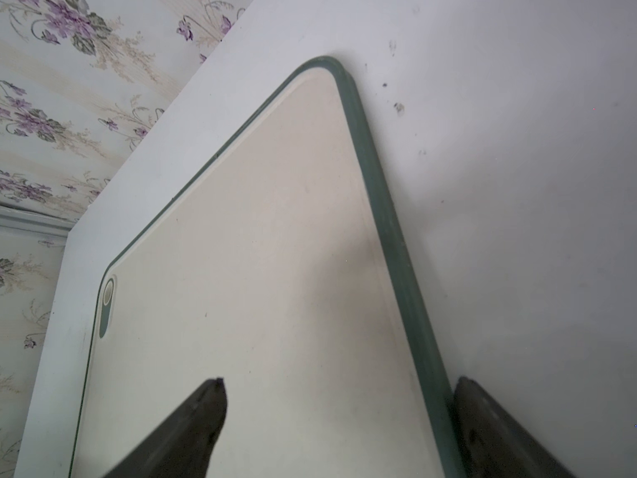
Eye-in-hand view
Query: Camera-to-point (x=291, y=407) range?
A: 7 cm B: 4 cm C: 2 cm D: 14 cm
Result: D: 14 cm
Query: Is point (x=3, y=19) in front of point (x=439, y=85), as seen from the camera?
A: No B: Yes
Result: A: No
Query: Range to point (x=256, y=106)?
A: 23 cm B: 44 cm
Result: A: 23 cm
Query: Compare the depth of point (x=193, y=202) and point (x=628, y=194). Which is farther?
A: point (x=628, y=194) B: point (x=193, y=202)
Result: B: point (x=193, y=202)
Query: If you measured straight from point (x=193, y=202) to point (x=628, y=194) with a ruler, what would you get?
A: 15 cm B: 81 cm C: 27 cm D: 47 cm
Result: C: 27 cm
